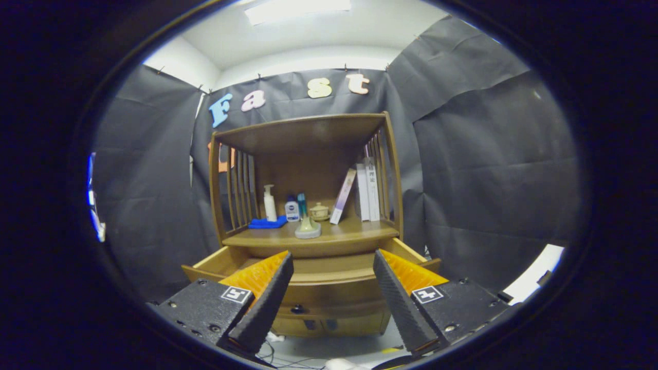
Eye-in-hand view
Q1. Tell me the distance from the camera to the spot at pixel column 358, row 70.
A. 69.2 cm
B. 121.1 cm
A1. B.

Q2. Depth reading at the brush at column 307, row 227?
A. 80.0 cm
B. 28.0 cm
C. 135.2 cm
D. 47.3 cm
A2. D.

Q3. Which has the larger distance to the camera, the little pot at column 319, row 211 or the drawer at column 313, row 270?
A. the drawer
B. the little pot
A3. B.

Q4. Find the distance between the small jar at column 291, row 210 and the camera.
A. 135.7 cm
B. 72.8 cm
A4. B.

